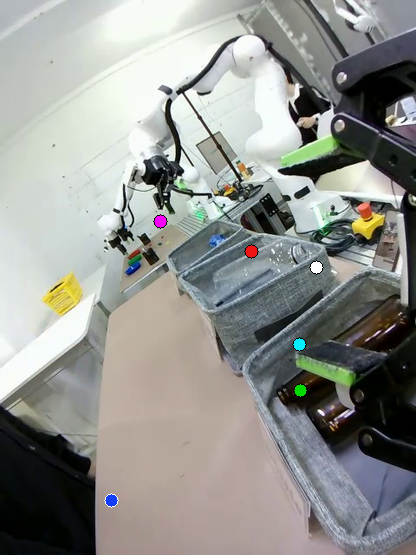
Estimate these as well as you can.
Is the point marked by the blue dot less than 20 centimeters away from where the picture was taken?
No.
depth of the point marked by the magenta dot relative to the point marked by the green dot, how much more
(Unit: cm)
Depth difference is 291.1 centimeters.
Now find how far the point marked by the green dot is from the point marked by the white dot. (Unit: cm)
Roughly 19.3 centimeters in a straight line.
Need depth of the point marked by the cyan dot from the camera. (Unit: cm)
I'd say 39.7 centimeters.
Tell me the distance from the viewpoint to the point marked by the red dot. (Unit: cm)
It's 73.0 centimeters away.
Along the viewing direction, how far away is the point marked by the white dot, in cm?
It's roughly 46.5 centimeters from the lens.
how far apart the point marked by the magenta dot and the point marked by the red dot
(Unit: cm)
Around 266.9 centimeters, point to point.
